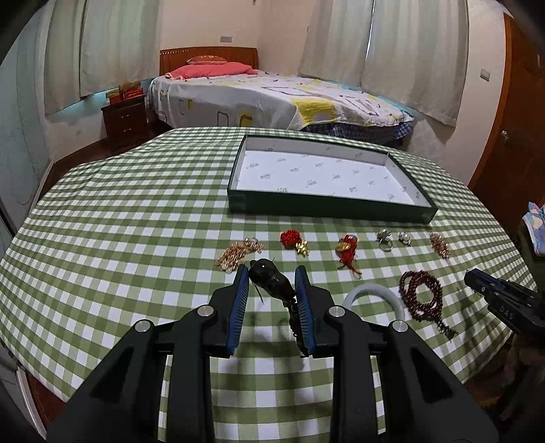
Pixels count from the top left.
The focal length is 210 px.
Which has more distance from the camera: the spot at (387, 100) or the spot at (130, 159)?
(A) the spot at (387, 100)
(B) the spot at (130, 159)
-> A
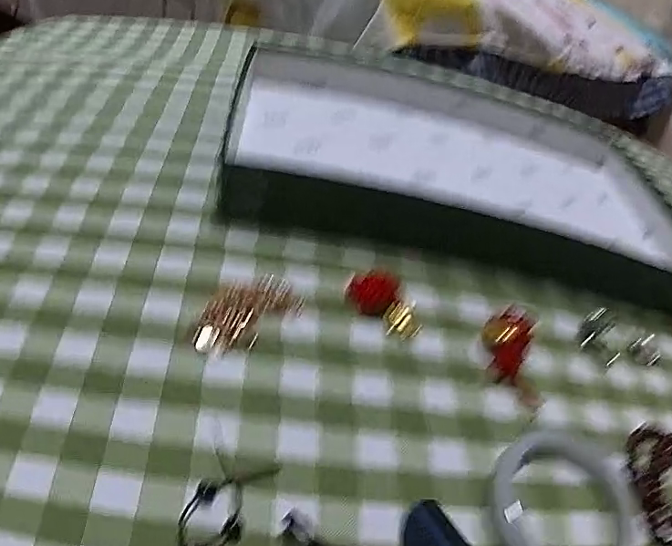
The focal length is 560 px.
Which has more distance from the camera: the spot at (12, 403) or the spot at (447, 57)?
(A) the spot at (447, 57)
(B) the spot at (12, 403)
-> A
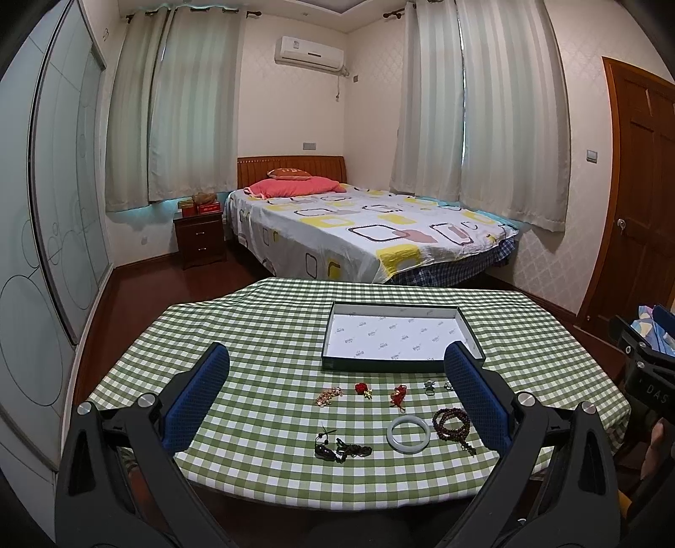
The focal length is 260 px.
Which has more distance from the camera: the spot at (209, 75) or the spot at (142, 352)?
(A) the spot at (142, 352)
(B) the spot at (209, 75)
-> B
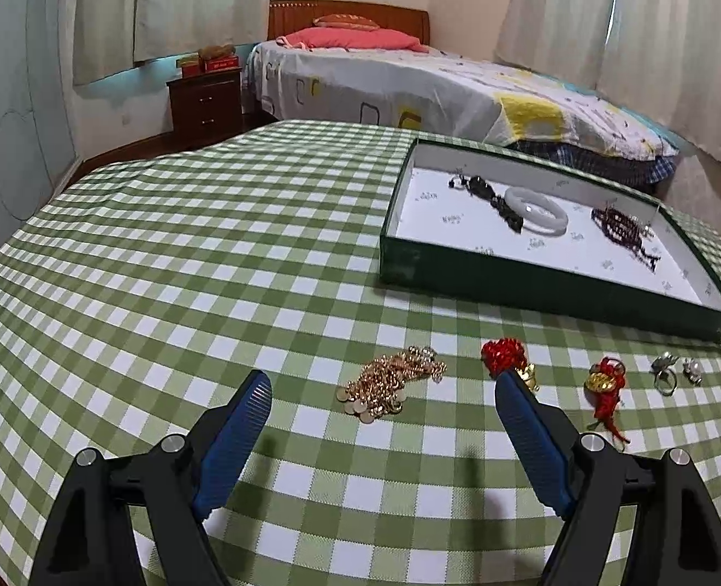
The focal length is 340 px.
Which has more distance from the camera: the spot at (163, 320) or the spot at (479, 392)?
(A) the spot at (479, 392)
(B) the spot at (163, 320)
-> B
